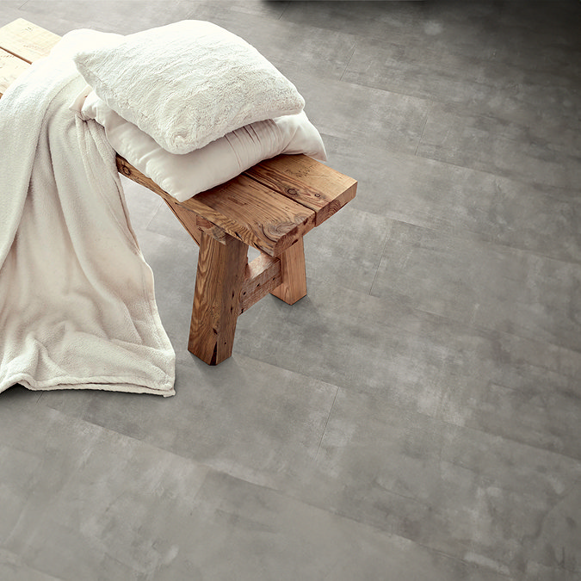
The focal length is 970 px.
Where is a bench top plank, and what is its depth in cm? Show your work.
Location: (305, 183)
Edges: (255, 165), (352, 199)
Apparent size = √((352 - 255)² + (199 - 165)²) = 103 px
Physical size ≈ 20.7 cm
Depth = focal length × physical size / apparent size = 970 × 20.7 / 103 = 194.9 cm
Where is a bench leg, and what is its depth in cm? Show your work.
Location: (217, 297)
Edges: (208, 364), (225, 237)
Apparent size = √((225 - 208)² + (364 - 237)²) = 128 px
Physical size ≈ 27.7 cm
Depth = focal length × physical size / apparent size = 970 × 27.7 / 128 = 209.9 cm
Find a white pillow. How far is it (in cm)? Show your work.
Location: (205, 157)
Edges: (71, 108), (325, 154)
Apparent size = √((325 - 71)² + (154 - 108)²) = 258 px
Physical size ≈ 51.0 cm
Depth = focal length × physical size / apparent size = 970 × 51.0 / 258 = 191.7 cm
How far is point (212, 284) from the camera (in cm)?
206.8
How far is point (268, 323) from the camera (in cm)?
232.5
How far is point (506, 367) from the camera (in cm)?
226.3
